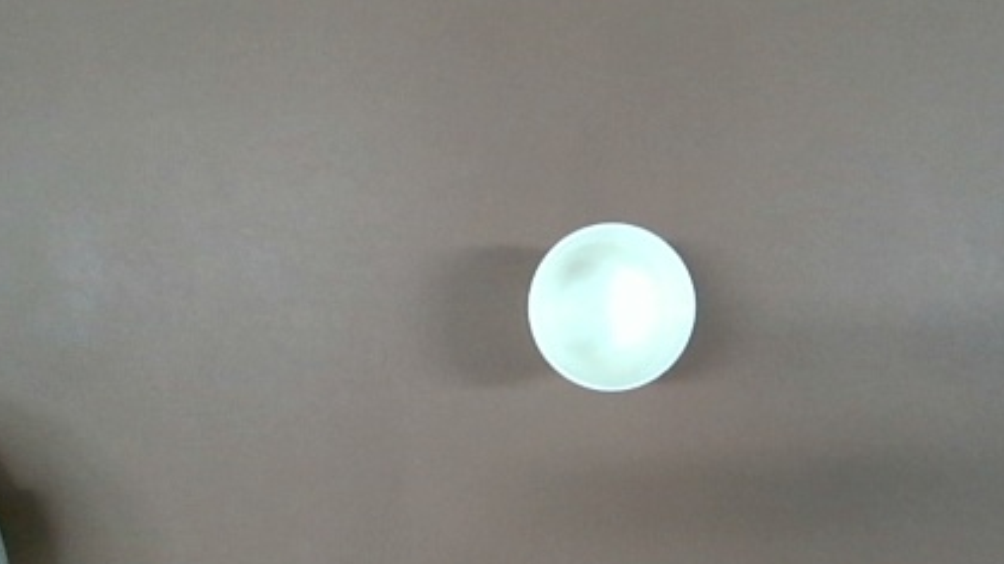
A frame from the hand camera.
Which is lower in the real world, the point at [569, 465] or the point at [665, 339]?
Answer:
The point at [569, 465].
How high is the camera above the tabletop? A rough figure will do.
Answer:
Approx. 51 cm.
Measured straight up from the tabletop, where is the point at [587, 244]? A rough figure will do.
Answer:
Approx. 3 cm.
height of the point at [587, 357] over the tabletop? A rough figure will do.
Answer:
Approx. 3 cm.
